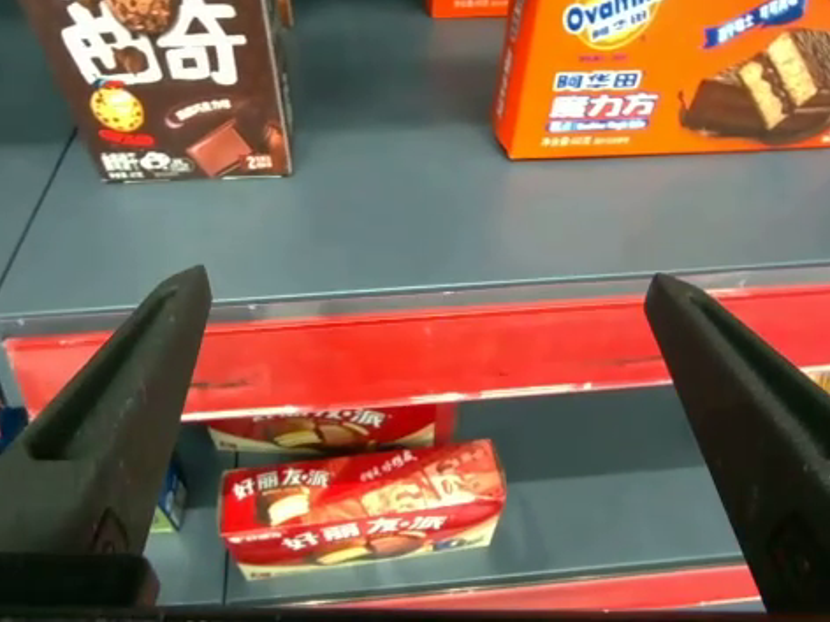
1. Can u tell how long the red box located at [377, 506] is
~23.5 centimeters
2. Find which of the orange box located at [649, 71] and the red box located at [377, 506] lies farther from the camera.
The red box
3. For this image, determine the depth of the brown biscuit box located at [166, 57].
~24.3 centimeters
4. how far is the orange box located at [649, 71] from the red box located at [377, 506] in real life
~37.0 centimeters
